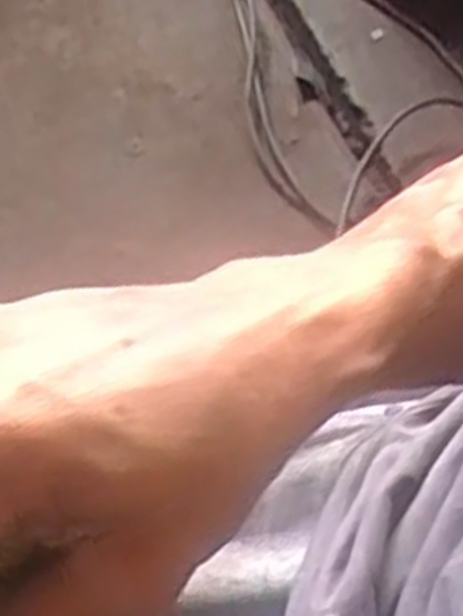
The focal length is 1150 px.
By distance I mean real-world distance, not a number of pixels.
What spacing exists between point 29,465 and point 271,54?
0.778 m

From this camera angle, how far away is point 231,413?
26.8 centimetres

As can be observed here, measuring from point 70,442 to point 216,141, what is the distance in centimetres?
71.1

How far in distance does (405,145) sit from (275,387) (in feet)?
2.270

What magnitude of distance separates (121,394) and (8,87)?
763mm

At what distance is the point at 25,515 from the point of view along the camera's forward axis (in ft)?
0.820

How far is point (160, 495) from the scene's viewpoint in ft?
0.846

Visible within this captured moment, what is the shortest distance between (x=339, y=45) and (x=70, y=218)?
0.962ft

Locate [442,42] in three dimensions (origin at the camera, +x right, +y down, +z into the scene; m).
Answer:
(0.183, -0.230, 1.002)

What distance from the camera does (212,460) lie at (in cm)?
26.5

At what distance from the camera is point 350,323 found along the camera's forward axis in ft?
0.976

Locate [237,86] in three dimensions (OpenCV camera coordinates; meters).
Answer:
(0.005, -0.187, 0.977)

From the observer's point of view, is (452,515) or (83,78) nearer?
(452,515)

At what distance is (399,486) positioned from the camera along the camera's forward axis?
482 millimetres

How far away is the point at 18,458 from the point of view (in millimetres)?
245

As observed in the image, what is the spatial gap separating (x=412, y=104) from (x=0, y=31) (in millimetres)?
354

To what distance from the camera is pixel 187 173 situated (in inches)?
36.24

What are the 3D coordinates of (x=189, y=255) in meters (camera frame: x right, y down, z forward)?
(-0.032, -0.040, 0.887)

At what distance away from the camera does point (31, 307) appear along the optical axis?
28.3 centimetres

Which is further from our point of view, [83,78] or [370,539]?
[83,78]
